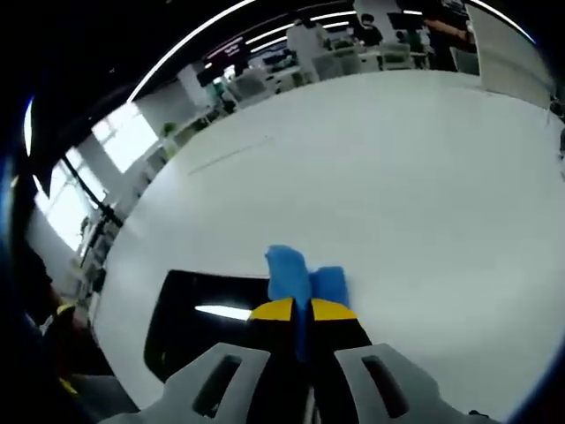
real distance the surface at (412, 87) to the blue cloth located at (305, 279) ... 62.9 cm.
distance camera to the surface at (412, 87) ... 38.3 cm.
the surface at (310, 124) distance to camera ... 37.8 cm.
distance camera to the blue cloth located at (305, 279) ... 11.5 cm.
estimated depth of the surface at (306, 177) ... 25.1 cm.
distance from camera to the surface at (215, 293) ... 17.4 cm.
depth of the surface at (233, 176) ... 34.1 cm.
